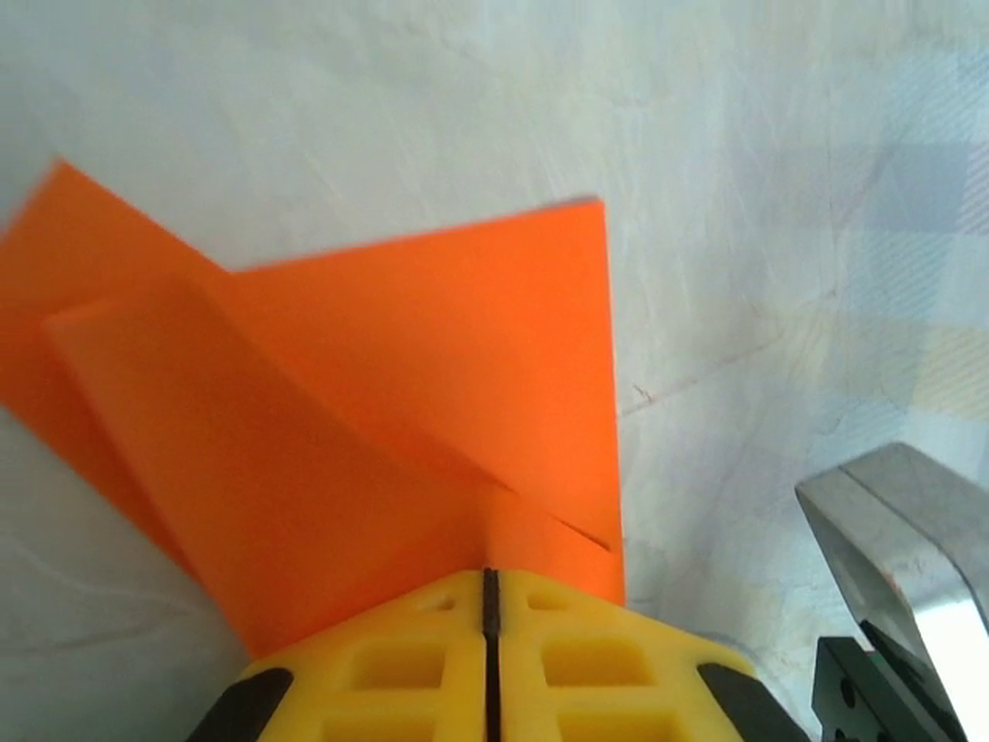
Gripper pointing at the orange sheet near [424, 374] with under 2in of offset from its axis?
yep
